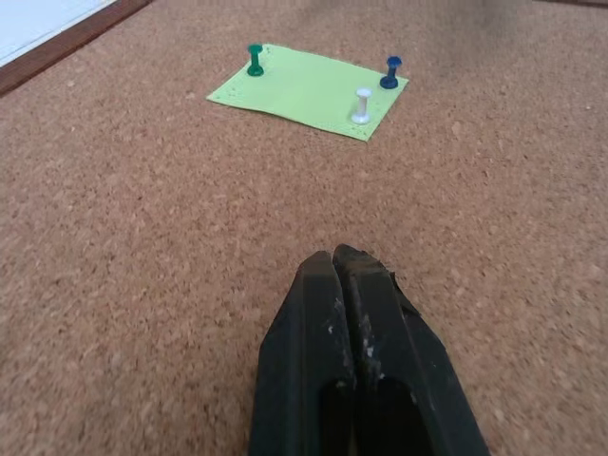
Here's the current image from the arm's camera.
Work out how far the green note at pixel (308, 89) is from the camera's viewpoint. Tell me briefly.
Around 160 millimeters.
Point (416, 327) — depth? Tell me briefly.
It's 69 millimeters away.
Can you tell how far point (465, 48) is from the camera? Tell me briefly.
Roughly 183 millimeters.
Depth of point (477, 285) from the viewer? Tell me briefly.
I'd say 103 millimeters.
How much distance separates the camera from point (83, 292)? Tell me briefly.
It's about 103 millimeters away.
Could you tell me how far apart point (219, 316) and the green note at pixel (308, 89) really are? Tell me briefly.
They're about 107 millimeters apart.
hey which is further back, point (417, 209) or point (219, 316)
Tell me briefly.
The more distant is point (417, 209).
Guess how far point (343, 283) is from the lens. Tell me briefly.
About 80 millimeters from the camera.
